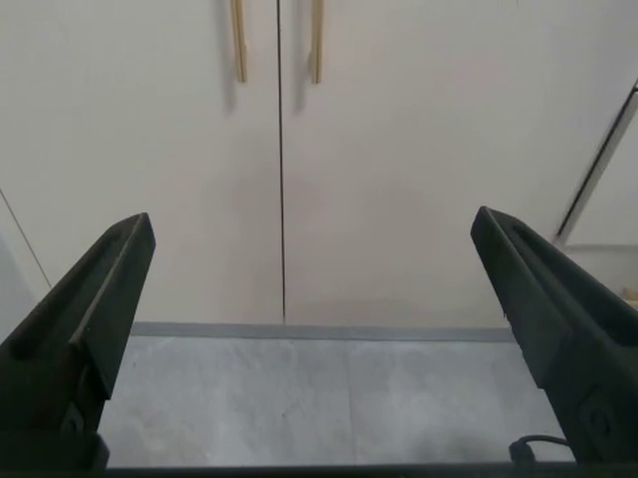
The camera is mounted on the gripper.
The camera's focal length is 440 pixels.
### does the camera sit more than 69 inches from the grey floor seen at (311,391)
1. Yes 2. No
2

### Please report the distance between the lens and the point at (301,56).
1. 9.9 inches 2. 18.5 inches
2

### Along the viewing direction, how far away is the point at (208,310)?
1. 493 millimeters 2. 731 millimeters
2

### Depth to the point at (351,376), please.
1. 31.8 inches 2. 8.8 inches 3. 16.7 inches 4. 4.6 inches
1

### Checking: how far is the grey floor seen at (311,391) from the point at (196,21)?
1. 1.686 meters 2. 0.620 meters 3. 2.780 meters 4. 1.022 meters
2

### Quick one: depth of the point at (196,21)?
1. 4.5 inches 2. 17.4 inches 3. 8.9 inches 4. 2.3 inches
2

